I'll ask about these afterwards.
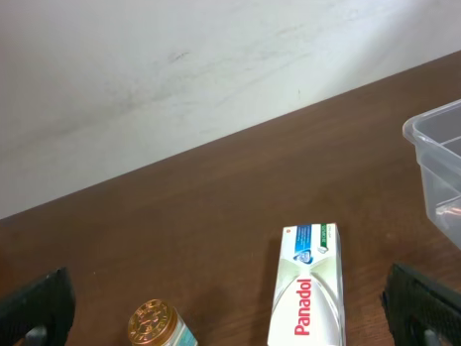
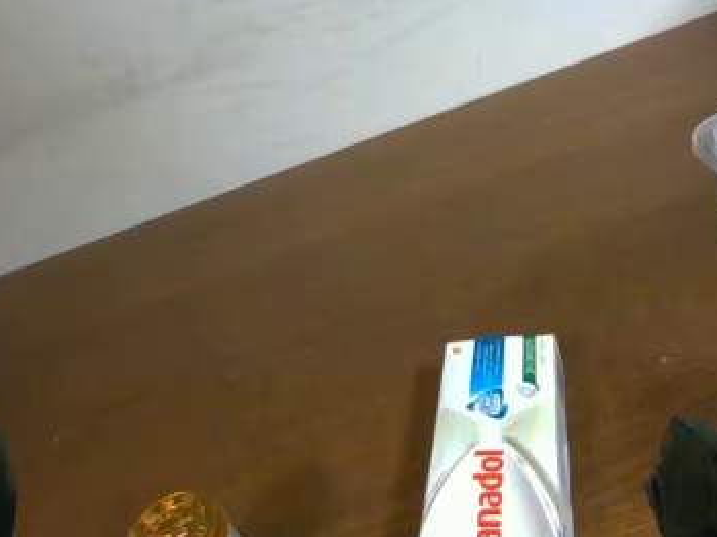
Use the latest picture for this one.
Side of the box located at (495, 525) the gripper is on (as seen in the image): left
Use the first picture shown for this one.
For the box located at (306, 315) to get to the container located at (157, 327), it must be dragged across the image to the left.
